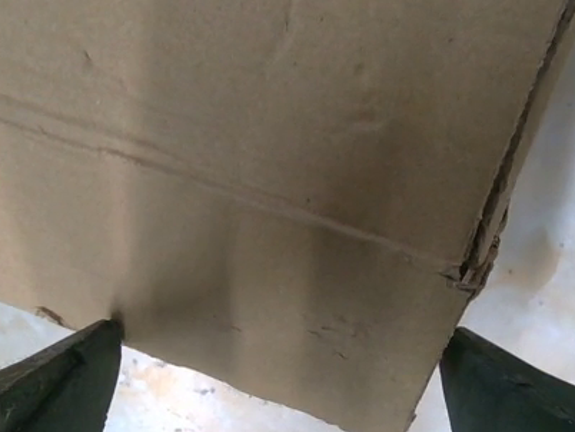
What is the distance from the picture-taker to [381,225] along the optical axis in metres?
0.11

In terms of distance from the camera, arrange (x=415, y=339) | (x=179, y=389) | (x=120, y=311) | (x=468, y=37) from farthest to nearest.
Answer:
(x=179, y=389)
(x=120, y=311)
(x=415, y=339)
(x=468, y=37)

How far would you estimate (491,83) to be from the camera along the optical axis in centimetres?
8.9

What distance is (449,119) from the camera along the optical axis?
3.67 inches

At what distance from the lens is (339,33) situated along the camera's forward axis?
9.5 cm

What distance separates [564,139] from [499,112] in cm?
7.4

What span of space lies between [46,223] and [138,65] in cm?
5.1

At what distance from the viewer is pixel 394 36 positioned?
3.60 inches

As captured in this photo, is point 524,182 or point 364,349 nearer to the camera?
point 364,349

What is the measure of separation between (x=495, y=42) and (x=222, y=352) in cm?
9.2

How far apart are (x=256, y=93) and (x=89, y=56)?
0.118 ft

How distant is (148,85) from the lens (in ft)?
0.36

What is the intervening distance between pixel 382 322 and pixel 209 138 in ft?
0.17

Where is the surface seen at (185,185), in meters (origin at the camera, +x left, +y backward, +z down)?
(0.021, -0.118, -0.006)

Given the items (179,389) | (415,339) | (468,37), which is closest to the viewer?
(468,37)

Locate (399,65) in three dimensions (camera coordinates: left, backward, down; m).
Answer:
(-0.018, -0.093, -0.024)

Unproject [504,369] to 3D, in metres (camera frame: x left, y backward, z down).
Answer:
(-0.043, -0.108, 0.030)

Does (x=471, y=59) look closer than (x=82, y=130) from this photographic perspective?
Yes

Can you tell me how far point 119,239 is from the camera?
132 mm

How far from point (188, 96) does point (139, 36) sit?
0.046ft

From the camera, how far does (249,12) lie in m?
0.10

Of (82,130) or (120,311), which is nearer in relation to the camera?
(82,130)

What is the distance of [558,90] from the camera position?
149mm
